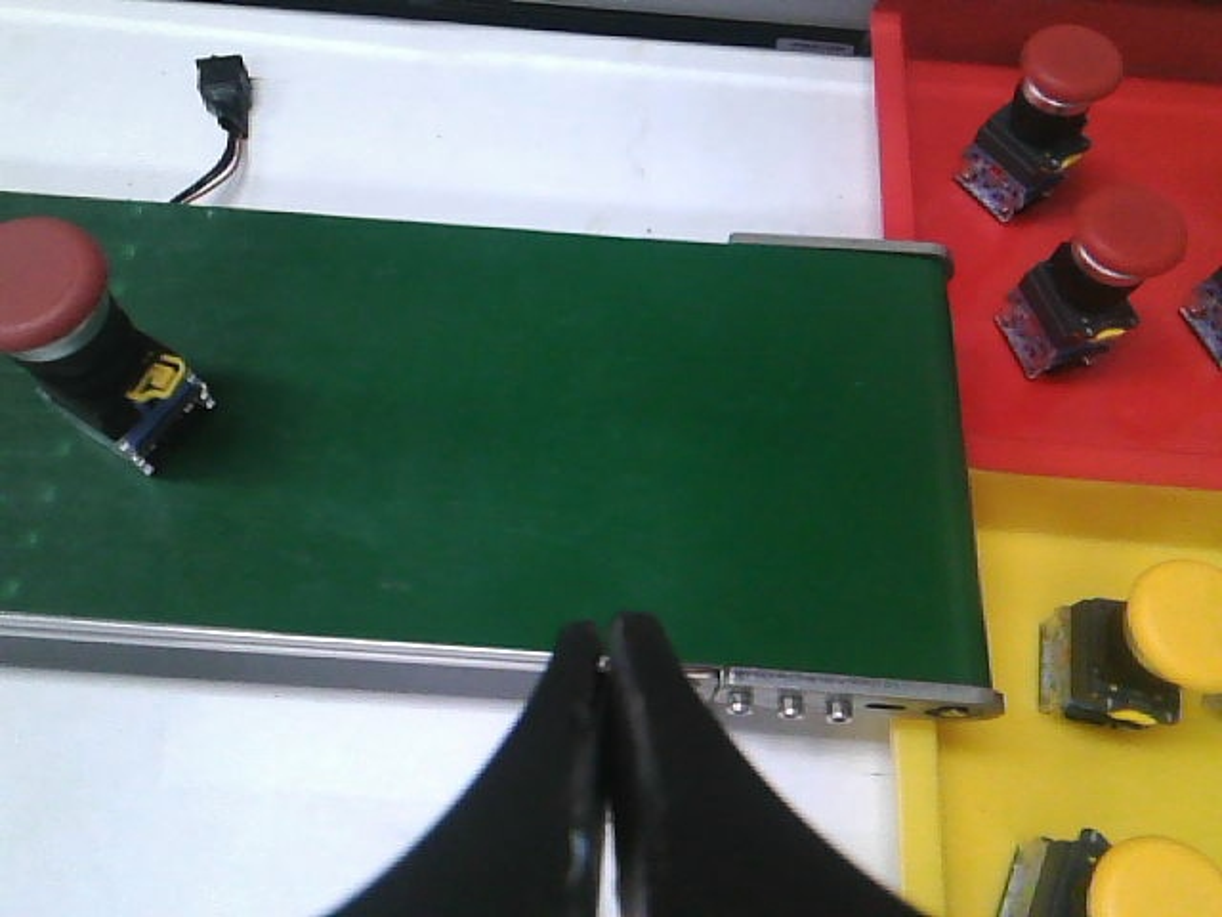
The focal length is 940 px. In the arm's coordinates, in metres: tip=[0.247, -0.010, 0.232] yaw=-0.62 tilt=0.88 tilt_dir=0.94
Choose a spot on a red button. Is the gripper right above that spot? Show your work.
Red button: pixel (52, 266)
Spot straight below the gripper: (628, 869)
Offset right in the image ≈ -0.137 m
Offset up in the image ≈ 0.122 m
Image right, in the arm's axes = (cos(yaw), sin(yaw)) = (cos(-0.62), sin(-0.62)) = (0.814, -0.581)
Image up, in the arm's axes = (-sin(yaw), cos(yaw)) = (0.581, 0.814)
Move = offset right × image right + offset up × image up = -0.137 × (0.814, -0.581) + 0.122 × (0.581, 0.814) = (-0.041, 0.179) m
New position = tip + move = (0.247, -0.010) + (-0.041, 0.179) = (0.206, 0.169) m
Length of the move = √((-0.041)² + 0.179²) = 0.184 m
Lined up (within 0.02 m)? 0.184 ≥ 0.02, so no
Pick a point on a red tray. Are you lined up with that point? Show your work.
Red tray: pixel (1135, 415)
Spot straight below the gripper: (628, 869)
Offset right in the image ≈ 0.208 m
Offset up in the image ≈ 0.162 m
Image right, in the arm's axes = (cos(yaw), sin(yaw)) = (cos(-0.62), sin(-0.62)) = (0.814, -0.581)
Image up, in the arm's axes = (-sin(yaw), cos(yaw)) = (0.581, 0.814)
Move = offset right × image right + offset up × image up = 0.208 × (0.814, -0.581) + 0.162 × (0.581, 0.814) = (0.263, 0.011) m
New position = tip + move = (0.247, -0.010) + (0.263, 0.011) = (0.510, 0.001) m
Length of the move = √(0.263² + 0.011²) = 0.263 m
Lined up (within 0.02 m)? 0.263 ≥ 0.02, so no
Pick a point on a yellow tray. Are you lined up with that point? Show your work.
Yellow tray: pixel (995, 784)
Spot straight below the gripper: (628, 869)
Offset right in the image ≈ 0.124 m
Offset up in the image ≈ 0.024 m
Image right, in the arm's axes = (cos(yaw), sin(yaw)) = (cos(-0.62), sin(-0.62)) = (0.814, -0.581)
Image up, in the arm's axes = (-sin(yaw), cos(yaw)) = (0.581, 0.814)
Move = offset right × image right + offset up × image up = 0.124 × (0.814, -0.581) + 0.024 × (0.581, 0.814) = (0.115, -0.053) m
New position = tip + move = (0.247, -0.010) + (0.115, -0.053) = (0.362, -0.063) m
Length of the move = √(0.115² + (-0.053)²) = 0.127 m
Lined up (within 0.02 m)? 0.127 ≥ 0.02, so no
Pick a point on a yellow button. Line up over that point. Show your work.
Yellow button: pixel (1173, 619)
Spot straight below the gripper: (628, 869)
Offset right in the image ≈ 0.154 m
Offset up in the image ≈ 0.055 m
Image right, in the arm's axes = (cos(yaw), sin(yaw)) = (cos(-0.62), sin(-0.62)) = (0.814, -0.581)
Image up, in the arm's axes = (-sin(yaw), cos(yaw)) = (0.581, 0.814)
Move = offset right × image right + offset up × image up = 0.154 × (0.814, -0.581) + 0.055 × (0.581, 0.814) = (0.157, -0.045) m
New position = tip + move = (0.247, -0.010) + (0.157, -0.045) = (0.404, -0.055) m
Length of the move = √(0.157² + (-0.045)²) = 0.163 m
Lined up to begin with (within 0.02 m)? 0.163 ≥ 0.02, so no
